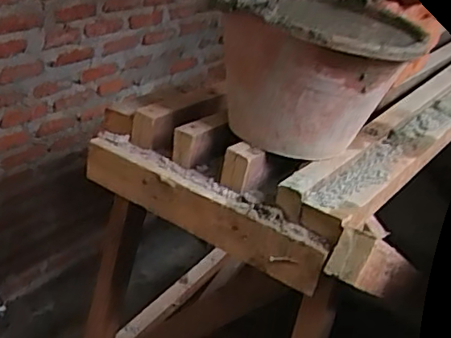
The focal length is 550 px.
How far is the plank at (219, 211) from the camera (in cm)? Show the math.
Edges: (88, 146), (321, 271)
True span ~ 34.7 cm
Apparent span = sqrt((321 - 88)**2 + (271 - 146)**2) = 264 px
Depth = focal length * true span / apparent span = 550 * 34.7 / 264 = 72.3 cm
